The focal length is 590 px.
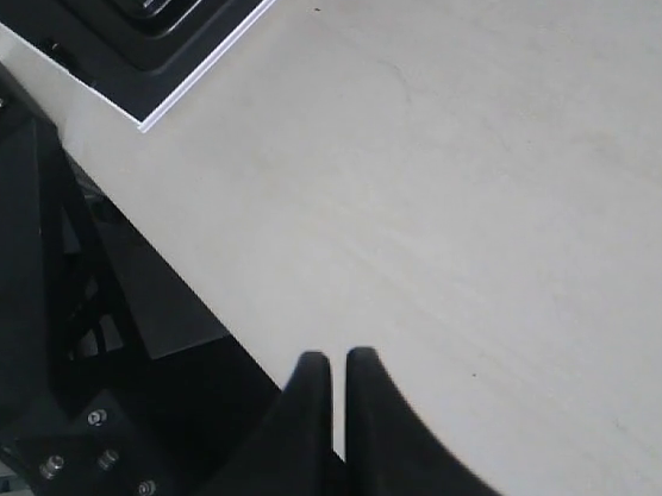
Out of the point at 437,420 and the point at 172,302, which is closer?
the point at 437,420

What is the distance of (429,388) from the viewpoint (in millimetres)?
320

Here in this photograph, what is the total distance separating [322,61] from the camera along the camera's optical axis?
1.323 ft

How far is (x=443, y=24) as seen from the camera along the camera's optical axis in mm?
380

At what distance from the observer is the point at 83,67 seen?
371 mm

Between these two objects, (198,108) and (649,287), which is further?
(198,108)

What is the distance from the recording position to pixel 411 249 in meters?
0.345

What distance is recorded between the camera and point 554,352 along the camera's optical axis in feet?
1.000

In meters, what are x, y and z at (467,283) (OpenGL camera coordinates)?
(0.076, -0.020, -0.329)

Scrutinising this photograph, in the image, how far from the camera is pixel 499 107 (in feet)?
1.154

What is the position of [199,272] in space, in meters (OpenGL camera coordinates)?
(-0.087, -0.016, -0.388)

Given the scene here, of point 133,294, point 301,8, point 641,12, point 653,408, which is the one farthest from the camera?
point 133,294

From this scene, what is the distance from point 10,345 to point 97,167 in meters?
0.152

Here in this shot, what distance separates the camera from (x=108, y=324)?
20.33 inches

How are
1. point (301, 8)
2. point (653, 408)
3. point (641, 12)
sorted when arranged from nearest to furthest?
point (653, 408)
point (641, 12)
point (301, 8)

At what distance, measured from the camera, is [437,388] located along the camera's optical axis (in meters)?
0.319

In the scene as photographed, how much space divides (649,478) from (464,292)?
0.400 feet

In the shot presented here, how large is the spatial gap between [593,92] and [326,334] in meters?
0.208

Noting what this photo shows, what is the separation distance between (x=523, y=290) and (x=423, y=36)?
0.180 meters

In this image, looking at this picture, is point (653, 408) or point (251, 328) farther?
point (251, 328)

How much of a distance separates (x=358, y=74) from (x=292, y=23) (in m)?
0.071

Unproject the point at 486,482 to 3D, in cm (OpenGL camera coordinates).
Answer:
(7.8, -11.8, -29.9)

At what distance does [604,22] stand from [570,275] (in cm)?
15.4
